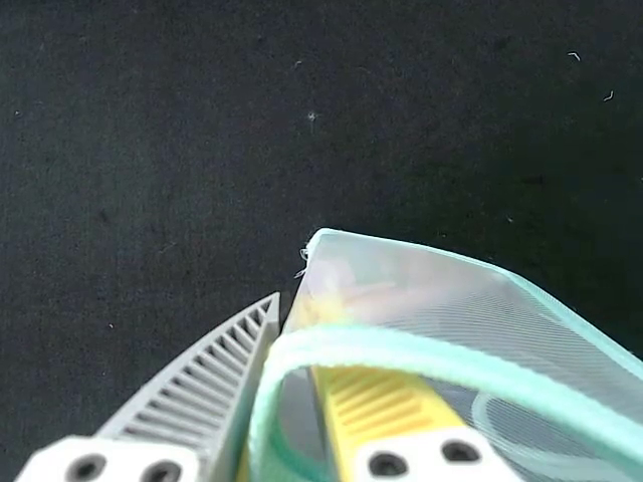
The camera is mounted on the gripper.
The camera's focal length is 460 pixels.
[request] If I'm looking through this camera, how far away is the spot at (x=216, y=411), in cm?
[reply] 9.0 centimetres from the camera.
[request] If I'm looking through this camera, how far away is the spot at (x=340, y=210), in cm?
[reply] 25.3 centimetres from the camera.
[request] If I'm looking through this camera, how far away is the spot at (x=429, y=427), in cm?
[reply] 8.7 centimetres from the camera.
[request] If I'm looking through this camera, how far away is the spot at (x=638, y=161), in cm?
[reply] 25.3 centimetres from the camera.
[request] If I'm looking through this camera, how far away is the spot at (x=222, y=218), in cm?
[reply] 25.5 centimetres from the camera.
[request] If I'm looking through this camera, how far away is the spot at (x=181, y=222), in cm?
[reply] 25.6 centimetres from the camera.
